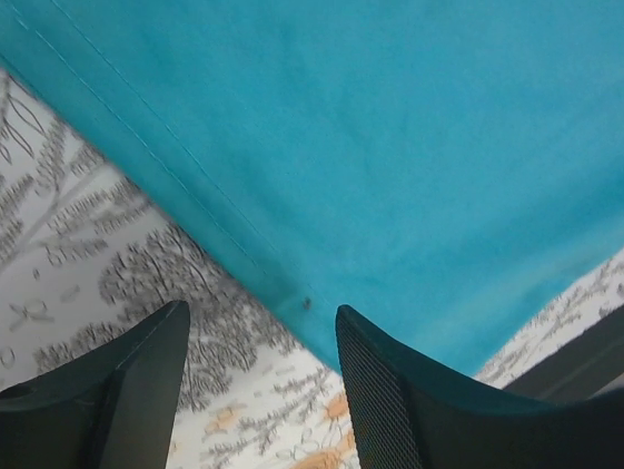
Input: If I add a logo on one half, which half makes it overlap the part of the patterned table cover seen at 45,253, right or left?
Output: left
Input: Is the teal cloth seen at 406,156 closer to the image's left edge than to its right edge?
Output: no
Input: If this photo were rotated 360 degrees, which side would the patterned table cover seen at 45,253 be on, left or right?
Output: left
